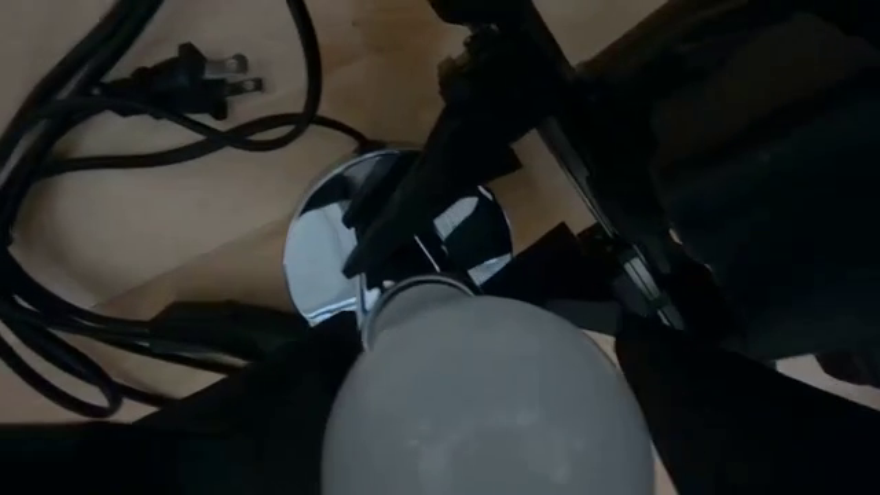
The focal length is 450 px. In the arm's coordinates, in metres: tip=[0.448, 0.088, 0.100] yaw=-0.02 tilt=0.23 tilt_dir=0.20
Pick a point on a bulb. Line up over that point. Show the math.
Bulb: pixel (481, 400)
Where the gripper would land: (487, 326)
Error right in the picture ≈ -0.012 m
Error up in the picture ≈ 0.006 m, ignoring height (the point only appears below the landing spot because of the viewpoint)
Picture right, in the arm's axes = (cos(yaw), sin(yaw)) = (cos(-0.02), sin(-0.02)) = (1.000, -0.020)
Picture up, in the arm's axes = (-sin(yaw), cos(yaw)) = (0.020, 1.000)
Move = error right × picture right + error up × picture up = -0.012 × (1.000, -0.020) + 0.006 × (0.020, 1.000) = (-0.012, 0.006) m
New position = tip + move = (0.448, 0.088) + (-0.012, 0.006) = (0.436, 0.094) m
Distance to move = √((-0.012)² + 0.006²) = 0.013 m
Lined up already (within 0.02 m)? 0.013 < 0.02, so yes
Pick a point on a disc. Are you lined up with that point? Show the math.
Disc: pixel (332, 227)
Where the gripper would land: (487, 326)
Error right in the picture ≈ -0.037 m
Error up in the picture ≈ 0.003 m
Picture right, in the arm's axes = (cos(yaw), sin(yaw)) = (cos(-0.02), sin(-0.02)) = (1.000, -0.020)
Picture up, in the arm's axes = (-sin(yaw), cos(yaw)) = (0.020, 1.000)
Move = error right × picture right + error up × picture up = -0.037 × (1.000, -0.020) + 0.003 × (0.020, 1.000) = (-0.037, 0.004) m
New position = tip + move = (0.448, 0.088) + (-0.037, 0.004) = (0.411, 0.092) m
Distance to move = √((-0.037)² + 0.004²) = 0.037 m
Lined up (within 0.02 m)? 0.037 ≥ 0.02, so no
